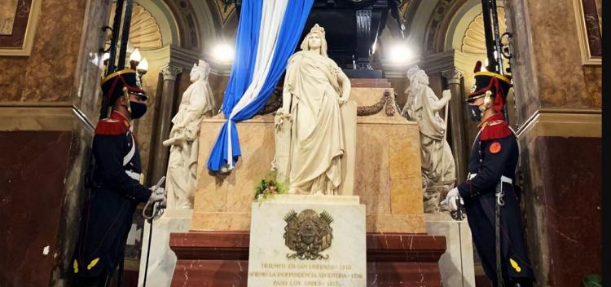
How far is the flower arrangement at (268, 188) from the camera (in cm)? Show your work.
Opposite edges: (254, 198), (285, 186)
Physical size ≈ 30.7 cm
Size in the image = √((285 - 254)² + (198 - 186)²) = 33 px
Focal length ≈ 530 px
Depth = focal length × physical size / size in the image = 530 × 30.7 / 33 = 493.1 cm
